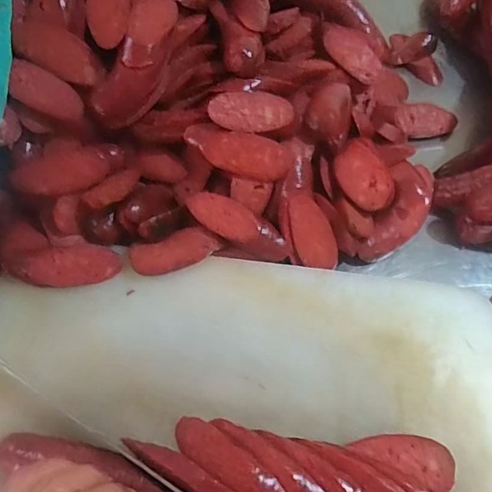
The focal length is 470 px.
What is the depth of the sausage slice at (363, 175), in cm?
44.6
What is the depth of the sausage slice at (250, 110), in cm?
42.5
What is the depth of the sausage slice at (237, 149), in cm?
42.8
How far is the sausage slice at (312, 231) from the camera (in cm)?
43.0
